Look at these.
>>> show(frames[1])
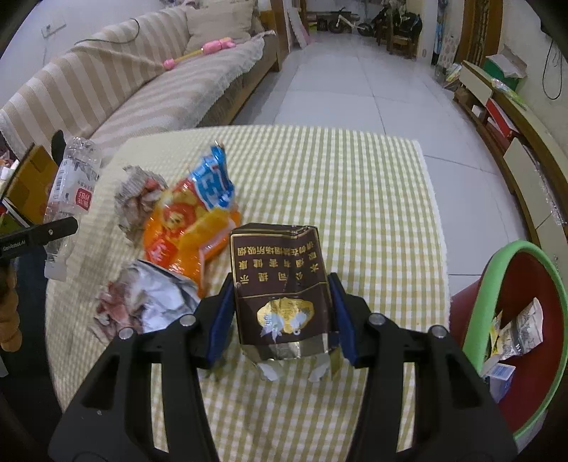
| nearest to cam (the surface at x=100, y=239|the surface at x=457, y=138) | surface at x=100, y=239 |
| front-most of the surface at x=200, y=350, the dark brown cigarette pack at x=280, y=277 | surface at x=200, y=350 |
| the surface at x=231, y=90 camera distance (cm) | 76 |
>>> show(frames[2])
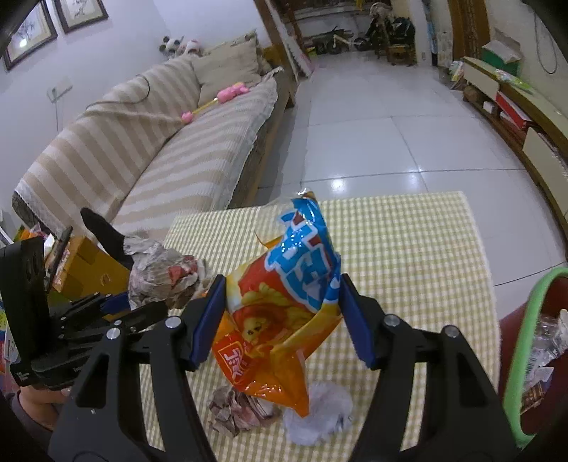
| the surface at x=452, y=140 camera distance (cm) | 89 |
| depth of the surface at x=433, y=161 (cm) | 85 |
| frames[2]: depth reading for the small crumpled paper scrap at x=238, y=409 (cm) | 14 |
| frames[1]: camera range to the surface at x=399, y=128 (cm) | 95 |
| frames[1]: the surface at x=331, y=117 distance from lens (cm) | 103 |
